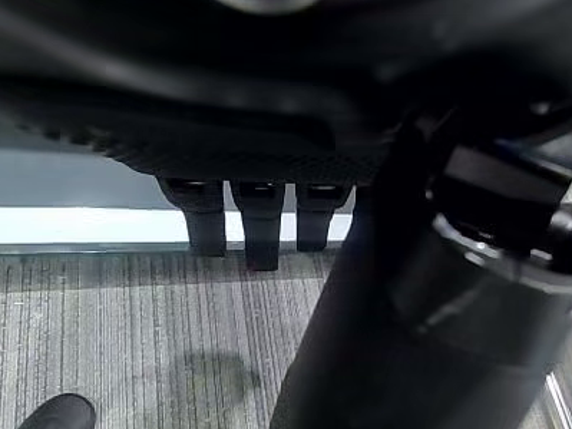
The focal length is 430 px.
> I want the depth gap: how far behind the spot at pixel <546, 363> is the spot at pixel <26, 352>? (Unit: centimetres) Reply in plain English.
Roughly 44.5 cm farther from the camera.
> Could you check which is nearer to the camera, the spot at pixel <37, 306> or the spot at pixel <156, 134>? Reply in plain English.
Should be the spot at pixel <156, 134>.
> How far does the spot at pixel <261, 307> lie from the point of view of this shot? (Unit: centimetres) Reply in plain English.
61.2 cm from the camera.
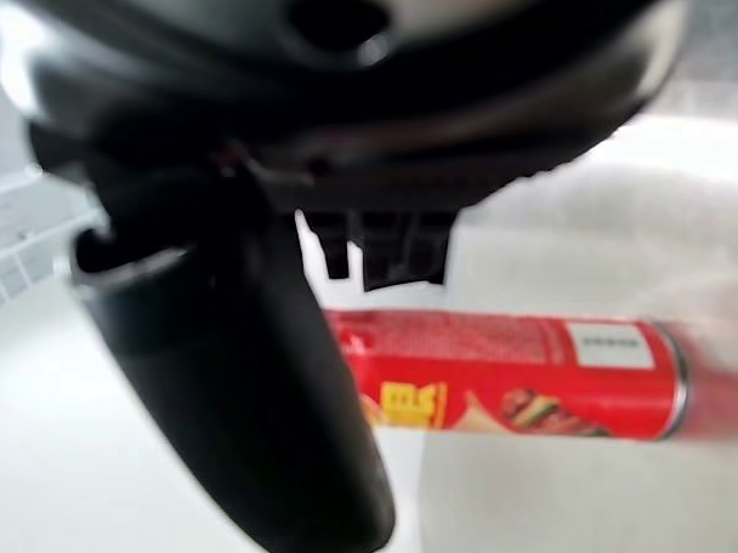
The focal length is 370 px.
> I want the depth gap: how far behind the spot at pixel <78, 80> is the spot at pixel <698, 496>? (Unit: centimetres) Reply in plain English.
Roughly 9.3 cm farther from the camera.
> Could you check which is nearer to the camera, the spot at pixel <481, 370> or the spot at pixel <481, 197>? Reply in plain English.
Should be the spot at pixel <481, 197>.
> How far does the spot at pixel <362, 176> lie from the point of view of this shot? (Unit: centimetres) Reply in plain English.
5.8 cm from the camera.
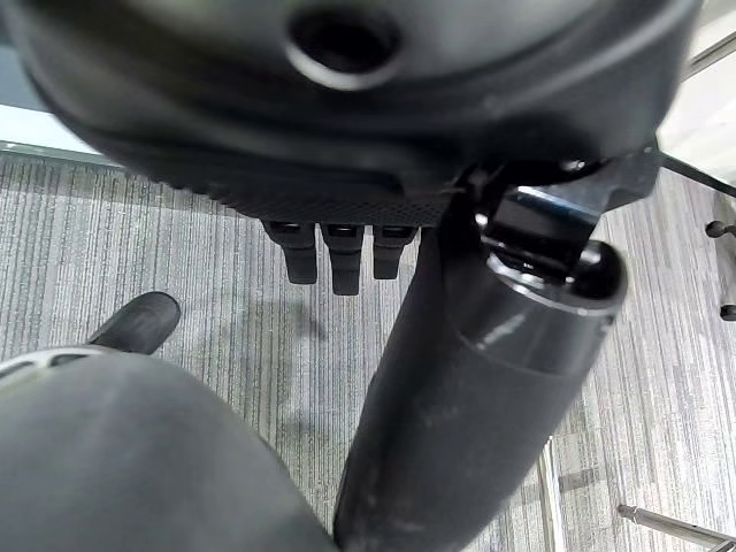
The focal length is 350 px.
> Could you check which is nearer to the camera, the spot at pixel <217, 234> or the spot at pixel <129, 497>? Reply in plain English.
Should be the spot at pixel <129, 497>.
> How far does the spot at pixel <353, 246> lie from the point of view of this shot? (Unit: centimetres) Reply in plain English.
13.3 cm from the camera.
